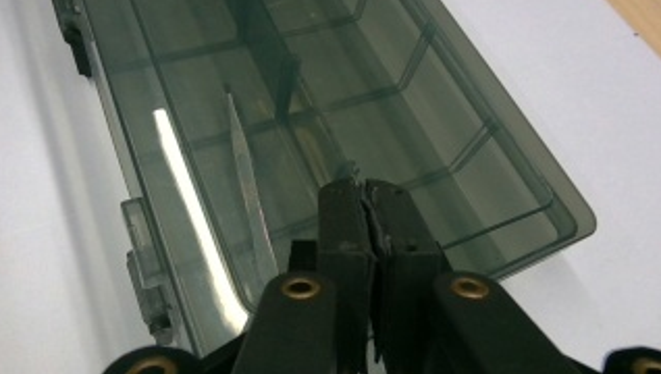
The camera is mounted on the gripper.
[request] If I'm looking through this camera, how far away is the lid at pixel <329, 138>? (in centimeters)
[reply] 19.8cm
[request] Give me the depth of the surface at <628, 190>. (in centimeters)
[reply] 22.0cm
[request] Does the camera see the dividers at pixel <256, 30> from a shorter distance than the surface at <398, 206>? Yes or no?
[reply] no
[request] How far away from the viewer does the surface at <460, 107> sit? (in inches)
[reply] 7.5in
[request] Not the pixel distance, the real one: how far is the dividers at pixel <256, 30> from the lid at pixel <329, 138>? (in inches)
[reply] 2.2in
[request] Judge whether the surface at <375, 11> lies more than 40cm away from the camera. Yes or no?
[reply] no
